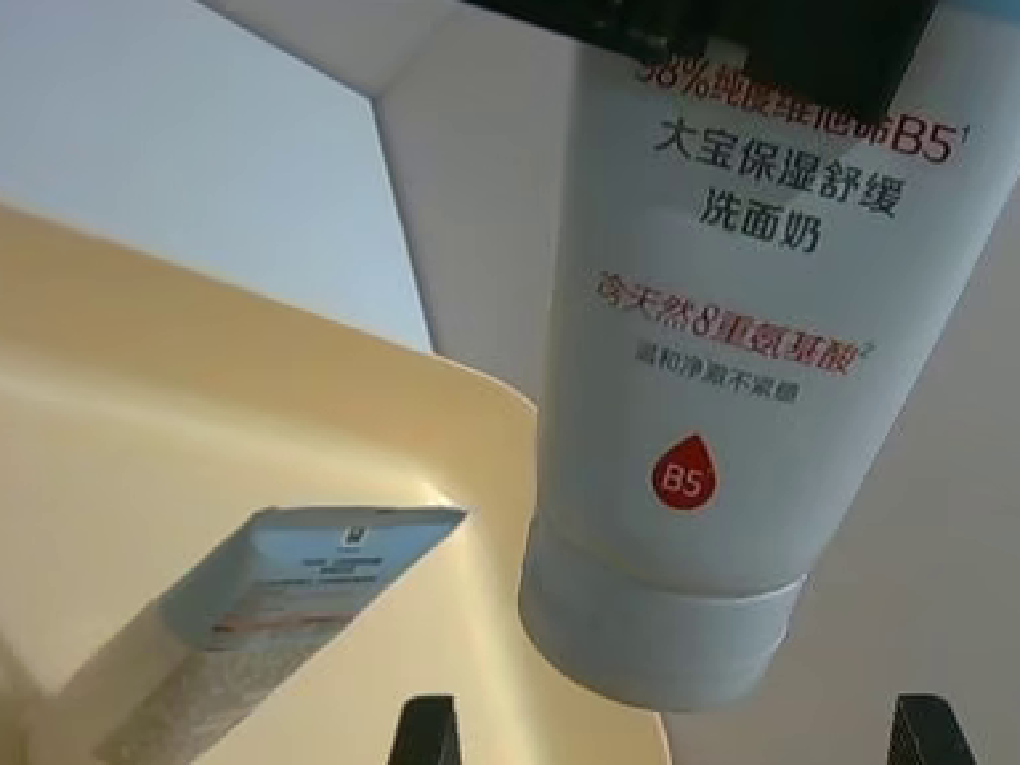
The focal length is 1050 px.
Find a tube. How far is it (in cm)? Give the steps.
Pixel: (763, 261)
Edge pixels: (572, 127), (944, 320)
Size in pixels = sqrt((944 - 572)^2 + (320 - 127)^2) = 419 px
Physical size ≈ 5.7 cm
Distance = focal length * physical size / size in pixels = 1050 * 5.7 / 419 = 14.3 cm
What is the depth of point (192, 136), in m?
0.594
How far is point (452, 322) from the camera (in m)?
0.655
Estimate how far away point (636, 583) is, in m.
0.169
